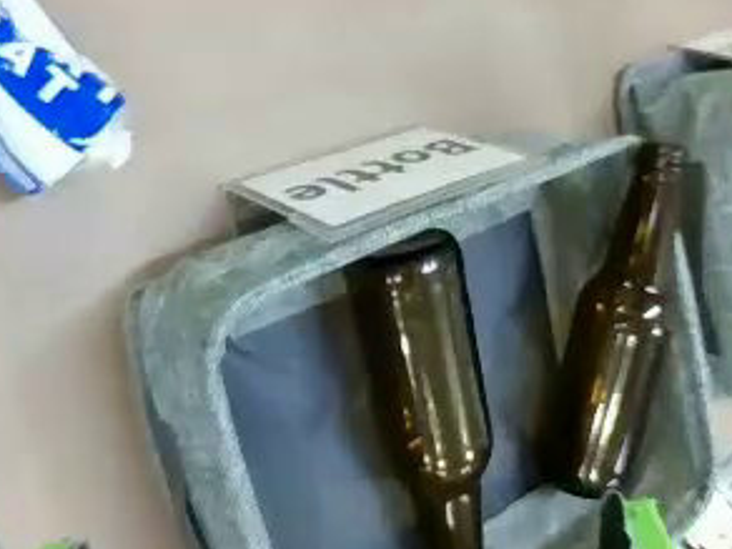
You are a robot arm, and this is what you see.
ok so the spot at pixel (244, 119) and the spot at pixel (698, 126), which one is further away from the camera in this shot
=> The spot at pixel (698, 126).
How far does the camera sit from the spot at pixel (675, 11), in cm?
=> 59.7 cm.
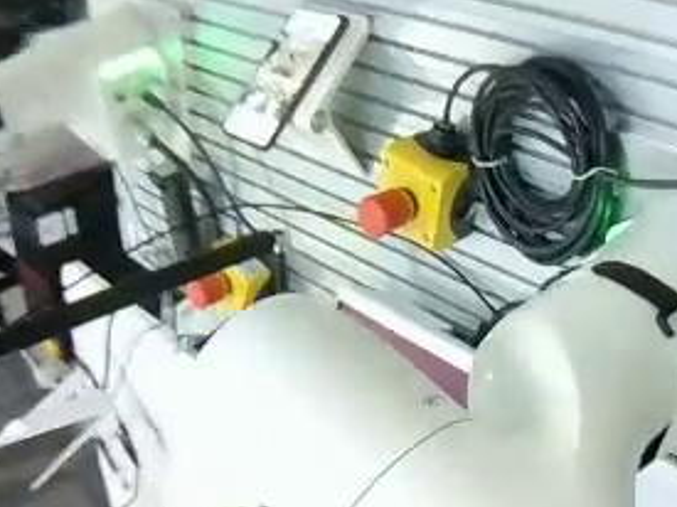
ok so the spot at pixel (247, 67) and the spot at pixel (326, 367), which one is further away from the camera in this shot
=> The spot at pixel (247, 67).
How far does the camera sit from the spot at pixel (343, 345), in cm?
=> 42.9 cm.
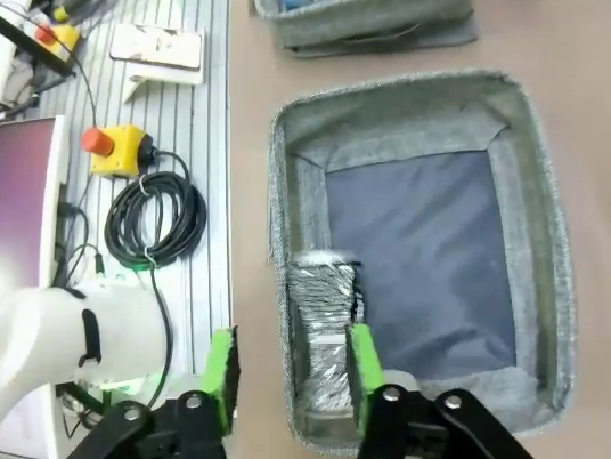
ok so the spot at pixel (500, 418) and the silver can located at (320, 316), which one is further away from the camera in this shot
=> The silver can located at (320, 316).
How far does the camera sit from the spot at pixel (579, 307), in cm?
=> 32.1 cm.
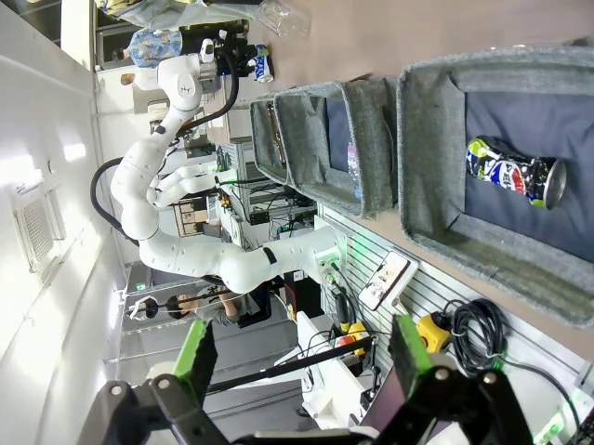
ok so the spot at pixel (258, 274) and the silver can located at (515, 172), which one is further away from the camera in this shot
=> The spot at pixel (258, 274).
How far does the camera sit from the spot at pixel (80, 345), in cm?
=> 288.8 cm.
